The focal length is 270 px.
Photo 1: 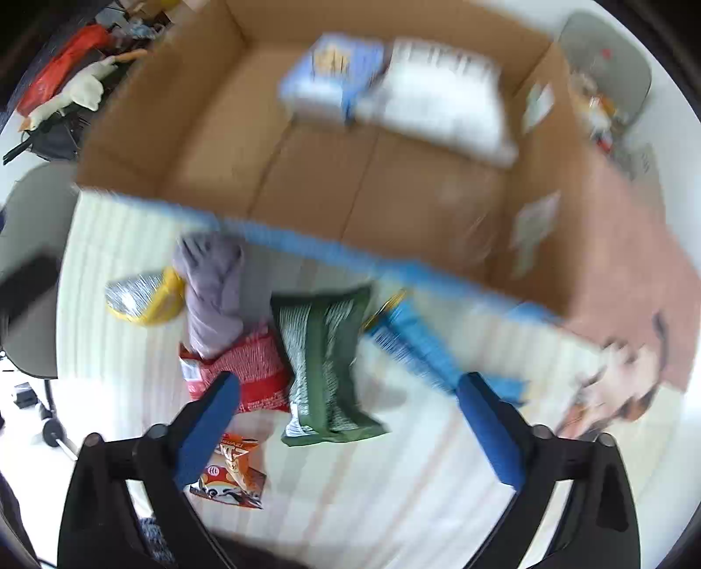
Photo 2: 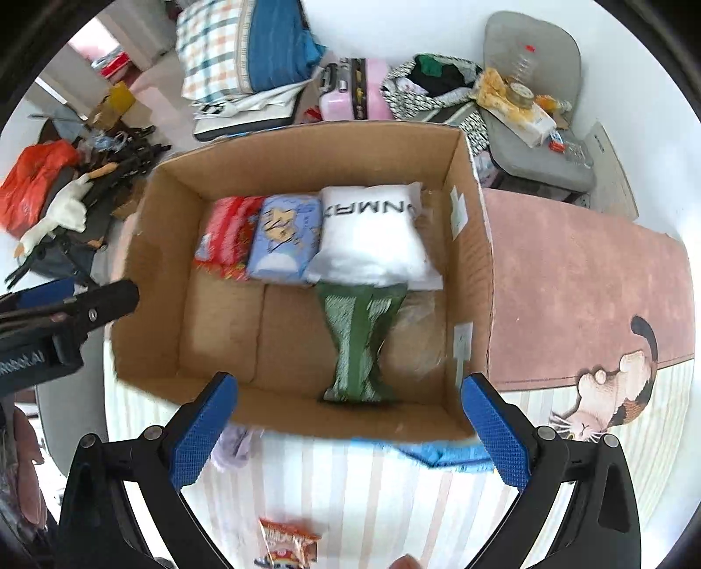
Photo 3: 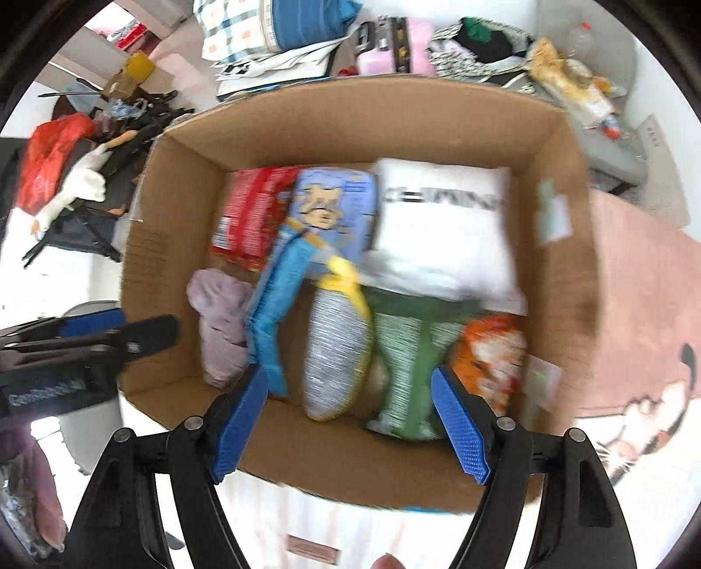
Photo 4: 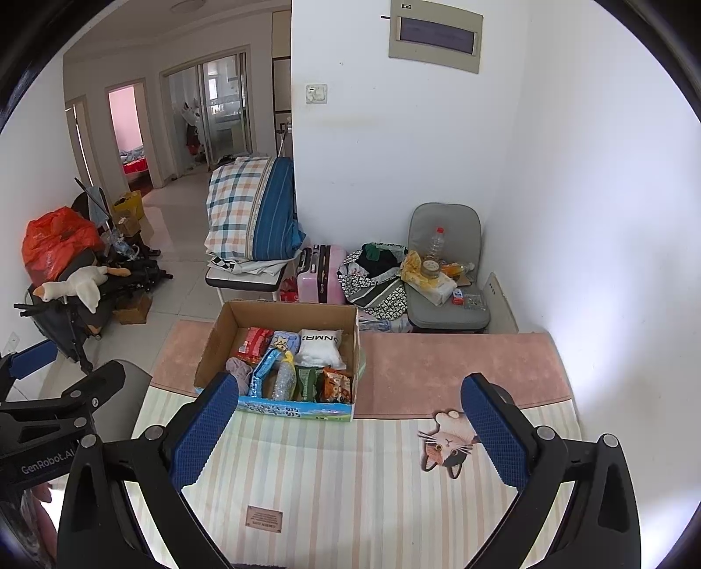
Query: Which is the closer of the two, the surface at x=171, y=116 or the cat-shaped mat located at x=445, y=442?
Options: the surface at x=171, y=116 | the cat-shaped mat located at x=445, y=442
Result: the cat-shaped mat located at x=445, y=442
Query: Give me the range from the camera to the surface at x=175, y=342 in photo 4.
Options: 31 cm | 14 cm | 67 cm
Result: 67 cm
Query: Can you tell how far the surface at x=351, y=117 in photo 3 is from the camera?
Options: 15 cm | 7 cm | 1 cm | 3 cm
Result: 15 cm
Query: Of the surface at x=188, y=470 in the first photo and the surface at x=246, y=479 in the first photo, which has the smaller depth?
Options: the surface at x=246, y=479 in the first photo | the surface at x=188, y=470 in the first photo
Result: the surface at x=188, y=470 in the first photo
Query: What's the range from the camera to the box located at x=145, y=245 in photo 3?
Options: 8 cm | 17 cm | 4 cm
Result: 17 cm
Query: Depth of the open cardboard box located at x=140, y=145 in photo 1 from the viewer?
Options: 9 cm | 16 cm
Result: 16 cm
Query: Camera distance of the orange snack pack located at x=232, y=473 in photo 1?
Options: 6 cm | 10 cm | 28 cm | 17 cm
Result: 17 cm
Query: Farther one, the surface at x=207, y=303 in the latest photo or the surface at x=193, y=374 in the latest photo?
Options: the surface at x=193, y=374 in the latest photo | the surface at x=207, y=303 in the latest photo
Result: the surface at x=207, y=303 in the latest photo
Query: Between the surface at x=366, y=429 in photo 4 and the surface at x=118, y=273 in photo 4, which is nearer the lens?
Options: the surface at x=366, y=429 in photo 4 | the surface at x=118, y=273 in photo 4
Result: the surface at x=366, y=429 in photo 4
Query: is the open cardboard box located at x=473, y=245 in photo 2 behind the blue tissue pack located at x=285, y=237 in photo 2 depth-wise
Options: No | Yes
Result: No
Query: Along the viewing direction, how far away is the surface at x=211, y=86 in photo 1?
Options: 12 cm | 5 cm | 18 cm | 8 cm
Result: 18 cm
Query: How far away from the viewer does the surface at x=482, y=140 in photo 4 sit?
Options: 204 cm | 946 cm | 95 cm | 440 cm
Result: 95 cm
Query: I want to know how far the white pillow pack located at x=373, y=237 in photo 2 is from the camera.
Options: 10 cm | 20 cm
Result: 20 cm
